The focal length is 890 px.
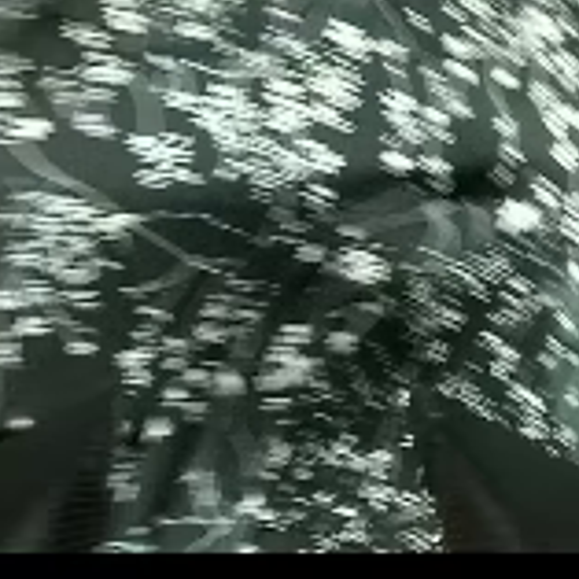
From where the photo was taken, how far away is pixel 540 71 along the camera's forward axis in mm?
324

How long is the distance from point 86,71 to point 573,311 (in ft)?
0.675

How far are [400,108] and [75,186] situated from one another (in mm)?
114

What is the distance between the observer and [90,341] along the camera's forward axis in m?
0.294

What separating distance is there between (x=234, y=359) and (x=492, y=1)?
15.7cm

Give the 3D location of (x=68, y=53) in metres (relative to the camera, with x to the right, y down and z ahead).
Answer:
(-0.069, -0.074, 0.271)

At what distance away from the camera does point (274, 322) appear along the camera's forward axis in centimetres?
31.1

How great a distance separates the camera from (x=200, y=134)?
29.2cm

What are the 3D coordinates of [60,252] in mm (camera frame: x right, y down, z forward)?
(-74, -12, 285)

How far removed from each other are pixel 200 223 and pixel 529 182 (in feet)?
0.408

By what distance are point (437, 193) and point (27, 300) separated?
0.148 metres

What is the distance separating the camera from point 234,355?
30.8 cm

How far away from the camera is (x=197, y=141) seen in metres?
0.293

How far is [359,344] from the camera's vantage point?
32.2cm

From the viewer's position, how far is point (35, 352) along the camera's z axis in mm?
288

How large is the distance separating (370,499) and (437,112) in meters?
0.144

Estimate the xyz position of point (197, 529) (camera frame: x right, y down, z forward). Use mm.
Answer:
(-32, 84, 314)

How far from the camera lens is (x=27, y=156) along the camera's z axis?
0.274 meters
